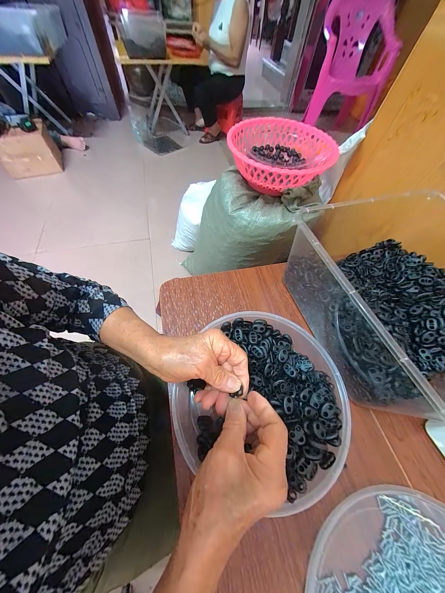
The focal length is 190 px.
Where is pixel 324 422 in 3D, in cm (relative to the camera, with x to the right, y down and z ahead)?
(12.5, 15.5, 23.7)

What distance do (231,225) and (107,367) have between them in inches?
19.02

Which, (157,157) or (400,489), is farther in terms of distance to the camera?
(157,157)

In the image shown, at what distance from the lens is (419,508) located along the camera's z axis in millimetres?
227

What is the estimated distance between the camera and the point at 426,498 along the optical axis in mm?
215

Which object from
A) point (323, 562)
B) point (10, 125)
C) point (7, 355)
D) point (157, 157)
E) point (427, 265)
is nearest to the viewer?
point (7, 355)

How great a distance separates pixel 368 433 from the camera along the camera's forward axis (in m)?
0.272

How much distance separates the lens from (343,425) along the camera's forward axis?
9.54 inches

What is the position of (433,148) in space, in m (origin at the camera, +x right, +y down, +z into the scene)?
(0.429, -0.301, 0.393)

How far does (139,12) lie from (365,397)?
8.735 feet

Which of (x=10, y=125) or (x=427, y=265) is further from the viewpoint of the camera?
(x=10, y=125)

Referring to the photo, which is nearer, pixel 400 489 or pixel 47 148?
pixel 400 489

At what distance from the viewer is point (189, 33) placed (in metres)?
1.658

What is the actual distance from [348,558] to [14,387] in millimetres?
386

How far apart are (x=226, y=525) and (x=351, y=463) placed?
21.0 centimetres

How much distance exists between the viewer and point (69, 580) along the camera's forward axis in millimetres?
207

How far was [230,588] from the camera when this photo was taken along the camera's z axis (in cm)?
19.5

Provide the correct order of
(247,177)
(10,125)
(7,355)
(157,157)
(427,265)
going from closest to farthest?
(7,355) → (427,265) → (247,177) → (10,125) → (157,157)

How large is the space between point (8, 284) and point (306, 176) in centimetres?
60.0

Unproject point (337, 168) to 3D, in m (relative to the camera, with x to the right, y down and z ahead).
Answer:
(0.353, -0.394, 0.594)

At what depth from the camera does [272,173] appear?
479 mm

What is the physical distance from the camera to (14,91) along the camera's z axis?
138.6cm

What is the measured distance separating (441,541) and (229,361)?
314 millimetres
